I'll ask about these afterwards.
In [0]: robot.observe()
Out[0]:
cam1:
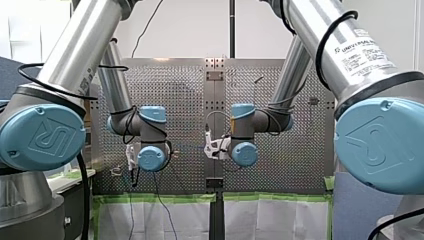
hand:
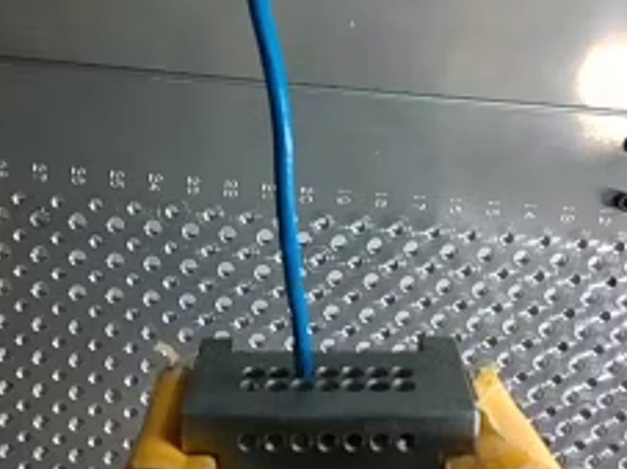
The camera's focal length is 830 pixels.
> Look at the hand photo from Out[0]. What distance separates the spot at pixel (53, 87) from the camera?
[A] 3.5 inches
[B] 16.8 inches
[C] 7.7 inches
B
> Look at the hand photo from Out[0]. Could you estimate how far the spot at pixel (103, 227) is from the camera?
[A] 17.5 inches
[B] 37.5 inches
A
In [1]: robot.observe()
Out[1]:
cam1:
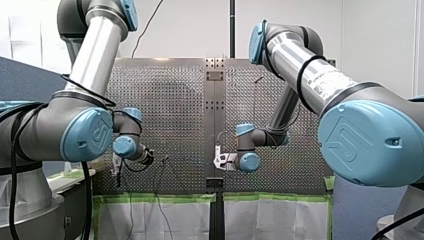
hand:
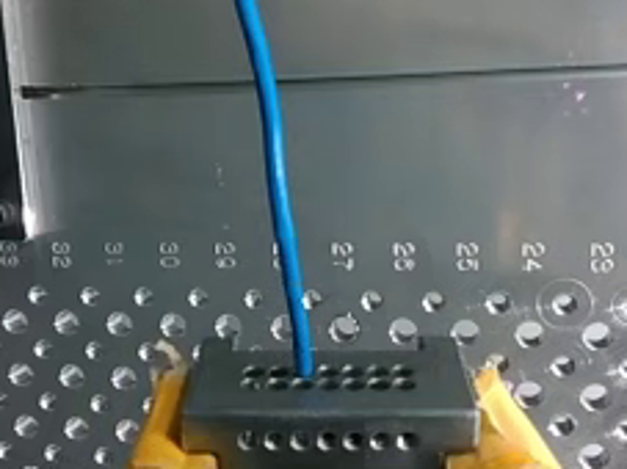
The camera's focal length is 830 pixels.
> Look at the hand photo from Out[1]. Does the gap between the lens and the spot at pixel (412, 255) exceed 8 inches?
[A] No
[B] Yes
B
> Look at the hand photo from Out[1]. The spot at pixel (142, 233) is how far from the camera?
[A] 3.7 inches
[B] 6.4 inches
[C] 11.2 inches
C
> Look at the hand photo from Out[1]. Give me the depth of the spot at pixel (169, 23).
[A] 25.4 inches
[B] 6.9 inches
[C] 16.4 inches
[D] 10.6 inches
D
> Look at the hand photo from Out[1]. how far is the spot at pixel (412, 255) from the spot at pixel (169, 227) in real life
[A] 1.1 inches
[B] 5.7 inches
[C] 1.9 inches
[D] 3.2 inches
D
